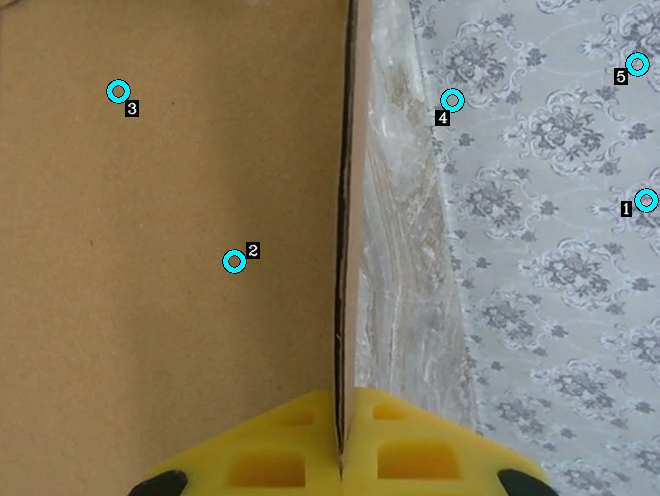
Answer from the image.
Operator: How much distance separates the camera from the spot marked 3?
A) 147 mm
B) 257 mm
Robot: A) 147 mm
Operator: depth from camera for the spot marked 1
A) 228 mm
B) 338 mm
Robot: B) 338 mm
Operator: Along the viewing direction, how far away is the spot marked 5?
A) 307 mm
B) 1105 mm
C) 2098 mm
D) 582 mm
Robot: A) 307 mm
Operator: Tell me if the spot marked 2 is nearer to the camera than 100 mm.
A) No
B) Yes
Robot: A) No
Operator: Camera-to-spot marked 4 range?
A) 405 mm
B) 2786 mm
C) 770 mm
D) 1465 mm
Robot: A) 405 mm
